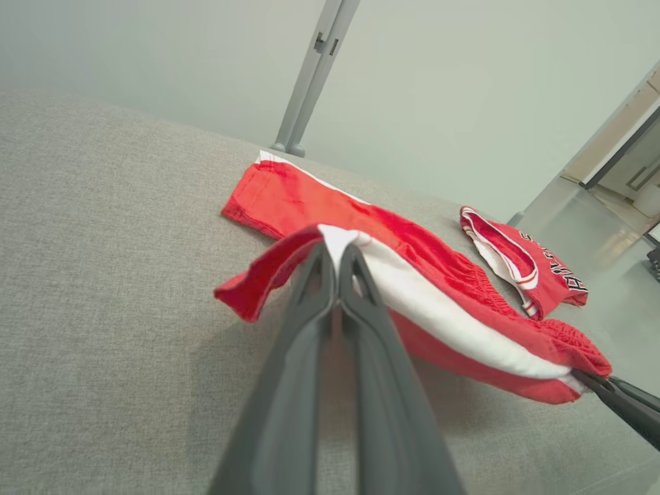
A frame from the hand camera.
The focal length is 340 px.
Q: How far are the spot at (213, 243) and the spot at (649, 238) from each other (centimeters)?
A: 471.7
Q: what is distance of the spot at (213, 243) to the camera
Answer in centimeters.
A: 28.5
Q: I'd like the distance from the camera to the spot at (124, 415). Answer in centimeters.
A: 18.2
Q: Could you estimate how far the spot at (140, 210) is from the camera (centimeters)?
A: 27.8
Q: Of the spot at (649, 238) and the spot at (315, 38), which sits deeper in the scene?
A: spot at (649, 238)
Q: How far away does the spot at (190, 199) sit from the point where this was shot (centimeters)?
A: 31.3
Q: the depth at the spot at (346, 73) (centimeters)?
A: 73.4
